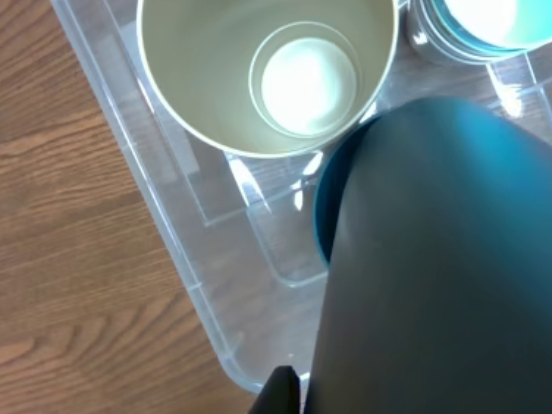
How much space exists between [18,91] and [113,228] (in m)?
0.130

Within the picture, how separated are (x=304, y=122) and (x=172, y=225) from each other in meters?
0.147

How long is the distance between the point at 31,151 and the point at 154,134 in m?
0.178

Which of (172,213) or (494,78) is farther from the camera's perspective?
(494,78)

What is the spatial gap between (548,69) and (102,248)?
37.6 cm

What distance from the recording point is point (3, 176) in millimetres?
407

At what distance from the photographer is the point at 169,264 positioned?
40.1 cm

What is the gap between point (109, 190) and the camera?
1.302 feet

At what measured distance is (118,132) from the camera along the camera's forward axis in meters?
0.257

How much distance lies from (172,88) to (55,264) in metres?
0.287

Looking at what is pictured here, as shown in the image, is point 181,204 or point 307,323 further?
point 307,323

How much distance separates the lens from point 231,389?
409mm

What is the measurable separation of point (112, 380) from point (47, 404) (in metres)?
0.066

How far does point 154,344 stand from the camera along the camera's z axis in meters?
0.412

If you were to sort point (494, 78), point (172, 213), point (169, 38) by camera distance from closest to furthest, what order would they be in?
point (169, 38)
point (172, 213)
point (494, 78)

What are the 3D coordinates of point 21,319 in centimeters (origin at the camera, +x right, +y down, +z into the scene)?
(-21.8, 9.7, 42.5)

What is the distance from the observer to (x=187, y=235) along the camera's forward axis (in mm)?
263

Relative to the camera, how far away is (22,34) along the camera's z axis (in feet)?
1.272

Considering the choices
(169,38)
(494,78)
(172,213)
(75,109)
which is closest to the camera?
(169,38)

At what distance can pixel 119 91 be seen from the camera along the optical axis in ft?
0.860

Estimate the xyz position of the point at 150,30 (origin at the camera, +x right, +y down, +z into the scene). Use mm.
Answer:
(-43, -62, 172)

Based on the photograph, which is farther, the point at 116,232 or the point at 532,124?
the point at 116,232

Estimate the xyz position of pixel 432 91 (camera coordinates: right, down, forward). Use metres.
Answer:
(0.118, -0.086, 0.352)
